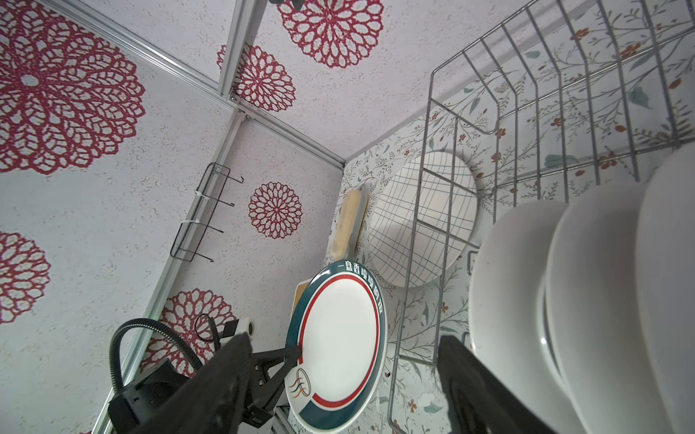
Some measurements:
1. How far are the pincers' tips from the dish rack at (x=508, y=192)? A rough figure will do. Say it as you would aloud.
fourteen inches
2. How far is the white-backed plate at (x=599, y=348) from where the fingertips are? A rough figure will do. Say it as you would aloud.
five inches
